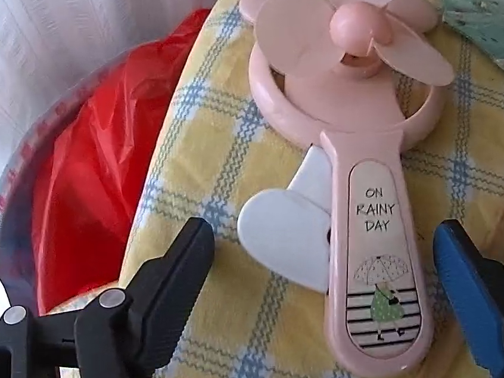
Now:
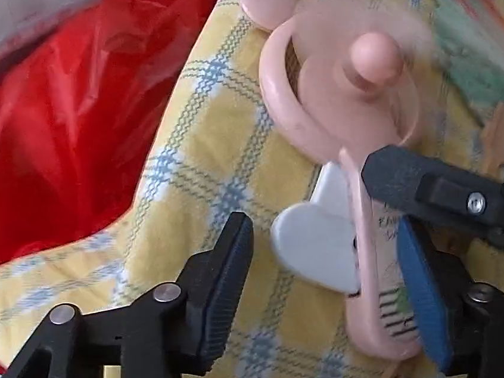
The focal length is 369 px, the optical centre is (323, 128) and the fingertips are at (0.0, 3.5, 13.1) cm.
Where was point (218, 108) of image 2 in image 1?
[195, 129]
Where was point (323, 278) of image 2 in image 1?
[302, 280]
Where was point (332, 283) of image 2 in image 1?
[312, 285]
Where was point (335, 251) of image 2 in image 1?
[305, 248]
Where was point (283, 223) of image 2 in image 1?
[243, 220]
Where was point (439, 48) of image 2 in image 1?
[448, 8]
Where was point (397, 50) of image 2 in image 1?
[381, 18]
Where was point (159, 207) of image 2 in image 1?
[143, 233]
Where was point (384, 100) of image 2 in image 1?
[385, 74]
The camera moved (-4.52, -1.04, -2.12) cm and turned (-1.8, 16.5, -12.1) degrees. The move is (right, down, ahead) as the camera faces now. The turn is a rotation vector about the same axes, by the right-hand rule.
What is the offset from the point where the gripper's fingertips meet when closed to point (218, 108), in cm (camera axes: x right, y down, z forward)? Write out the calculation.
In image 1: (195, 129)
Lens distortion: small
Without the rotation = (195, 129) rotated by (1.8, -16.5, 12.1) degrees = (64, 73)
Disparity in x = 64 − 218 = -154 px
Pixels from centre = 64 − 323 = -259 px
Depth = (focal length × move right − pixels from centre × move ahead) ÷ disparity = (369 × (-4.52) − (-259) × (-2.12)) ÷ (-154) = (-1667.88 − 549.08) ÷ (-154) = -2216.96 ÷ (-154) = 14.4 cm
Right of the camera = (x − centre x) × depth ÷ focal length = (218 − 323) × 14.4 ÷ 369 = -4.1 cm
Down from the camera = (y − centre y) × depth ÷ focal length = (108 − 128) × 14.4 ÷ 369 = -0.8 cm
From the fingertips = (right, down, depth) − fingertips = (-4.1, -0.8, 14.4) − (0.0, 3.5, 13.1) = (-4.1, -4.3, 1.3) cm
Between the fingers? no
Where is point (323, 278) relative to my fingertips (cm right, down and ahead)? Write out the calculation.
In image 1: (302, 280)
Lens distortion: small
Without the rotation = (302, 280) rotated by (1.8, -16.5, 12.1) degrees = (159, 257)
Disparity in x = 159 − 323 = -164 px
Pixels from centre = 159 − 323 = -164 px
Depth = (focal length × move right − pixels from centre × move ahead) ÷ disparity = (369 × (-4.52) − (-164) × (-2.12)) ÷ (-164) = (-1667.88 − 347.68) ÷ (-164) = -2015.56 ÷ (-164) = 12.3 cm
Right of the camera ≈ 0.0 cm
Down from the camera ≈ 5.3 cm
From the fingertips = (right, down, depth) − fingertips = (0.0, 5.3, 12.3) − (0.0, 3.5, 13.1) = (0.0, 1.8, -0.8) cm
Between the fingers? maybe
